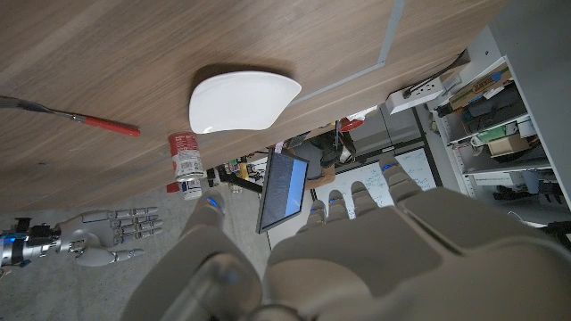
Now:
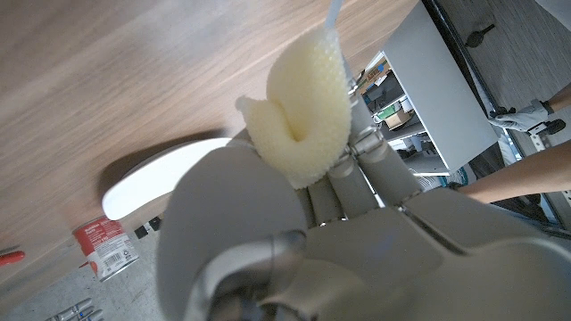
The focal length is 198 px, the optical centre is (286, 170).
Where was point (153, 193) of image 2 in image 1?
[224, 123]
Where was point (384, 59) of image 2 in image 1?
[504, 65]
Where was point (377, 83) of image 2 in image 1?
[487, 95]
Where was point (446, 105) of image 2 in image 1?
out of view
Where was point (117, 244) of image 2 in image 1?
[192, 156]
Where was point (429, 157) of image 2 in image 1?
[549, 206]
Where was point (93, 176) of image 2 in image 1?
[187, 77]
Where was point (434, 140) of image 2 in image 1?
[561, 181]
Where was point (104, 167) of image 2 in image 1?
[196, 70]
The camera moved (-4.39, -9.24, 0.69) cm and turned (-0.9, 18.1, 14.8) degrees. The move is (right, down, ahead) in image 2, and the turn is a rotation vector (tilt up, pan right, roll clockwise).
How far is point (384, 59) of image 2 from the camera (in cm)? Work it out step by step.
Same point in image 1: (504, 65)
Lens distortion: small, but non-square pixels can throw off triangulation
Depth by eye ≈ 156.1 cm
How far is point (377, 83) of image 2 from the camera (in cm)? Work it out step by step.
Same point in image 1: (487, 95)
Lens distortion: small, but non-square pixels can throw off triangulation
Depth by eye ≈ 172.7 cm
